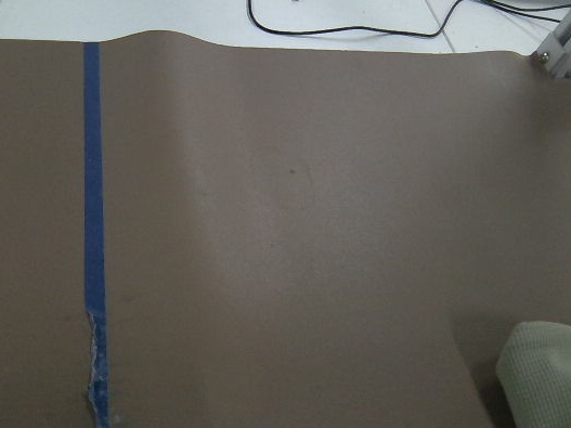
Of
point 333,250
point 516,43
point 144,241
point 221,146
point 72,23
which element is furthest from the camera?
point 516,43

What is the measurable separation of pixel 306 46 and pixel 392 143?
0.834 ft

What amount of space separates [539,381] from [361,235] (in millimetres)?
124

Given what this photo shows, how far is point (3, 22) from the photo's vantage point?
480 mm

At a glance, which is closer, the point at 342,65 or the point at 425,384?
the point at 425,384

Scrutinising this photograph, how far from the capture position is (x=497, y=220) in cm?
33.8

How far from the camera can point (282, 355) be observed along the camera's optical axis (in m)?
0.255

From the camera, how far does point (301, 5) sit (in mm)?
603

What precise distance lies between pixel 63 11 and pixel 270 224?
370mm

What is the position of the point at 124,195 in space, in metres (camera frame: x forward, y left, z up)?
(0.284, 0.092, 0.011)

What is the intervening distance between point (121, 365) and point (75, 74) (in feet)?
0.644

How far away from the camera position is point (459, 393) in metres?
0.265

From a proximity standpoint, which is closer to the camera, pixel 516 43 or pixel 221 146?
pixel 221 146

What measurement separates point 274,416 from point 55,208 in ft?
0.522

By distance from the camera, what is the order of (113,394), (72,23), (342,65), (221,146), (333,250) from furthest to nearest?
(72,23) > (342,65) > (221,146) > (333,250) > (113,394)

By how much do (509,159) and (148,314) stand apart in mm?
277

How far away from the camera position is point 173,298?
25.8 centimetres

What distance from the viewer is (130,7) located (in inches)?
20.99

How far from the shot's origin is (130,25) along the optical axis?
0.518 m

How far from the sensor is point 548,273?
323mm

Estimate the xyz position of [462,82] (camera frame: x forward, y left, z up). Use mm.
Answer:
(411, -141, 105)

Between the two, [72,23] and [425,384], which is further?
[72,23]

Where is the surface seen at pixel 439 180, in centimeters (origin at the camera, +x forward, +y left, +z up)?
(34.7, -10.4, 2.3)
